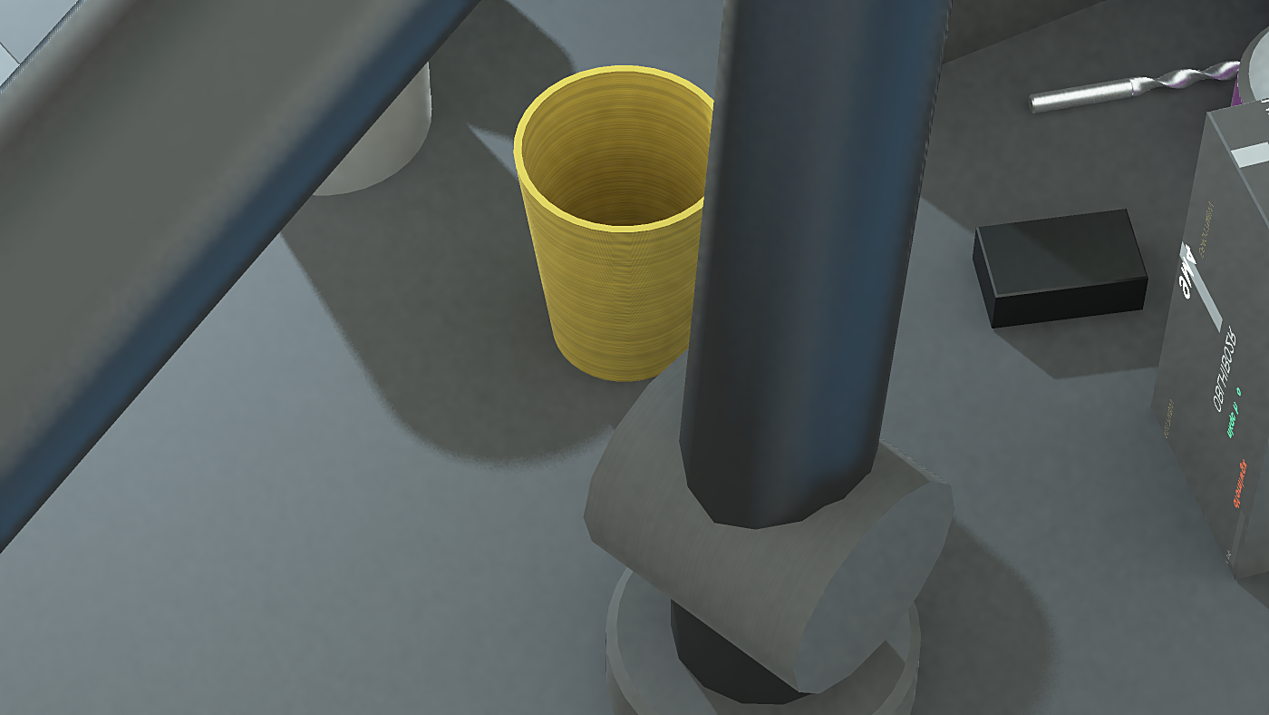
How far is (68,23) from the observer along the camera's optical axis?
2.552ft

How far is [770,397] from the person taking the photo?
1.14 metres

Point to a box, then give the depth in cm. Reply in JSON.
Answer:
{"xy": [1060, 269], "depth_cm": 141.2}

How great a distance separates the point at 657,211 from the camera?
4.623 feet

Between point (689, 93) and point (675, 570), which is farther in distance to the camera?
point (689, 93)

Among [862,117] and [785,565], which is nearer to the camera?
[862,117]

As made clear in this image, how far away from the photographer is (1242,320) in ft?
4.17

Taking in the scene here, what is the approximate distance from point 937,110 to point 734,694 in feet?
1.07

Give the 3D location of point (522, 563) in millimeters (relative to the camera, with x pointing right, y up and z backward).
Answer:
(-42, -78, -1352)

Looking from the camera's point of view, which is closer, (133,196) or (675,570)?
(133,196)

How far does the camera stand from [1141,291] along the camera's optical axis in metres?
1.42

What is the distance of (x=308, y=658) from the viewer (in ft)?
4.35

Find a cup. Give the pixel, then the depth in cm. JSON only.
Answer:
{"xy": [616, 177], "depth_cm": 140.0}

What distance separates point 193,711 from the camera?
1.31 meters

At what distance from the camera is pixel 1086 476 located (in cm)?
137.7

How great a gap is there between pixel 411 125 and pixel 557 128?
0.11 metres

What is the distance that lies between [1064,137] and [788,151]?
17.48 inches

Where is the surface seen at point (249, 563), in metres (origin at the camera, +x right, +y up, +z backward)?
(-0.146, -0.078, -1.352)

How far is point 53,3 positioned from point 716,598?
484mm
